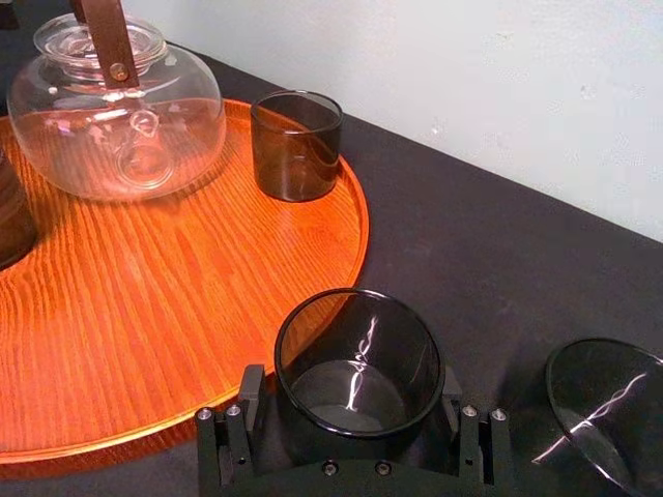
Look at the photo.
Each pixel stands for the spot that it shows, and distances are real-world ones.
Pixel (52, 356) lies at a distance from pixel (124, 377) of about 0.041 metres.
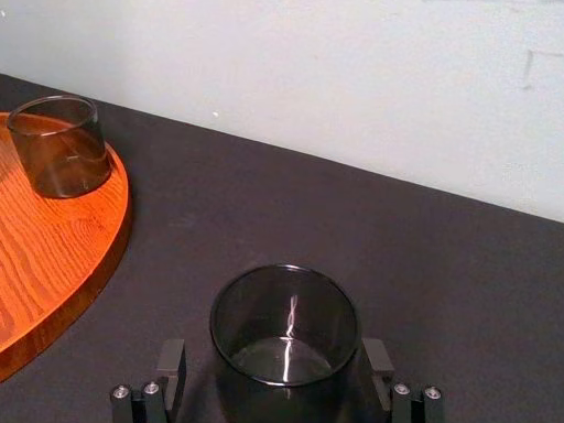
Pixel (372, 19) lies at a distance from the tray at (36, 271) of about 0.300 metres.
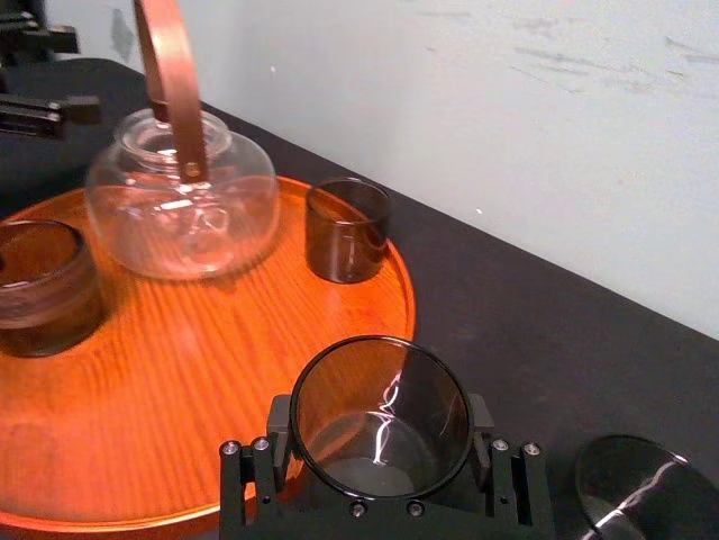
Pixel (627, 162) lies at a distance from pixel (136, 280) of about 0.387 metres.
